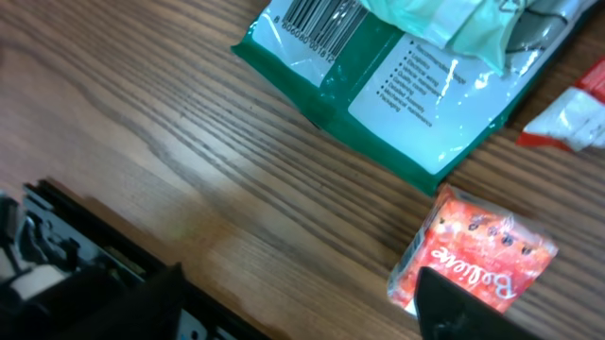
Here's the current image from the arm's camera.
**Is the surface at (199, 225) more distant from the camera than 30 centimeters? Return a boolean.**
false

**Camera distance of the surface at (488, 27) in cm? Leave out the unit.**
11.7

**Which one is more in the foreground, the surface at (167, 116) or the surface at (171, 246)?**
surface at (167, 116)

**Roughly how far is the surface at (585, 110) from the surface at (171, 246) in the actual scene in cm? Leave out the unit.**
29.4

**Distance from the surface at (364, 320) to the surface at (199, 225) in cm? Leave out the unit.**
14.8

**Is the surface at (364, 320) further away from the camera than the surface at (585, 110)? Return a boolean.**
true

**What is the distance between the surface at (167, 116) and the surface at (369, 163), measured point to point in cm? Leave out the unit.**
15.7

